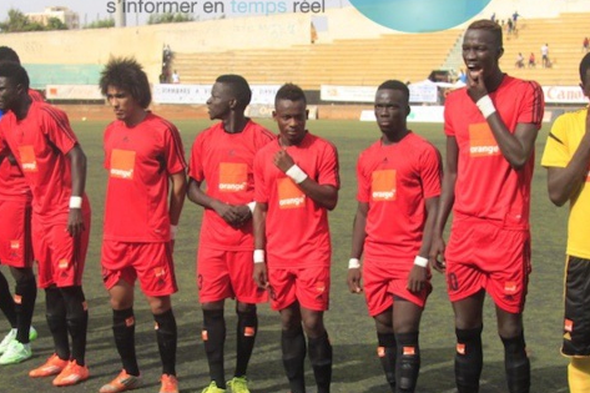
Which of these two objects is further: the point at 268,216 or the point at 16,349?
the point at 16,349

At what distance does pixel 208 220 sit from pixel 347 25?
201 ft

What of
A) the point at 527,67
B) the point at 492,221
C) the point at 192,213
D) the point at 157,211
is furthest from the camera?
the point at 527,67

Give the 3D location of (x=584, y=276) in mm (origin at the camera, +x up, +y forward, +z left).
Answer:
(-415, 5002, -1505)

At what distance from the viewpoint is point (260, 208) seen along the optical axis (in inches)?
242

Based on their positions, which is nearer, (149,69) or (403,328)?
(403,328)

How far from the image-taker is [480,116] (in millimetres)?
5409

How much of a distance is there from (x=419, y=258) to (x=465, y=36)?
1.27m

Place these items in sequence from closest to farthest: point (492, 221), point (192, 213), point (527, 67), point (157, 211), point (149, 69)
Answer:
point (492, 221)
point (157, 211)
point (192, 213)
point (527, 67)
point (149, 69)

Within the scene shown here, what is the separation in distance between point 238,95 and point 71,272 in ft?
6.00

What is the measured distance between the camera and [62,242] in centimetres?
697

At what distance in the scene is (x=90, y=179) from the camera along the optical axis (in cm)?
2021

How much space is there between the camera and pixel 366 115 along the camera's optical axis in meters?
47.4

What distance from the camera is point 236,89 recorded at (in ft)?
20.8

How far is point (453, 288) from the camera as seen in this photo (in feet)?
18.0

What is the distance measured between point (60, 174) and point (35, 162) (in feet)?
0.63

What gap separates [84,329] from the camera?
695cm

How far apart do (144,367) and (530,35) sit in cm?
5568

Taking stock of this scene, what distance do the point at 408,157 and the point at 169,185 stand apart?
5.85 feet

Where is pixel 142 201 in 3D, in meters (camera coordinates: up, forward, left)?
(-0.04, 6.54, 1.03)

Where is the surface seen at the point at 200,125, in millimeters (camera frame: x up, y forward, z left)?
(3054, 42227, 4106)

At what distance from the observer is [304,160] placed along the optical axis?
6017 millimetres
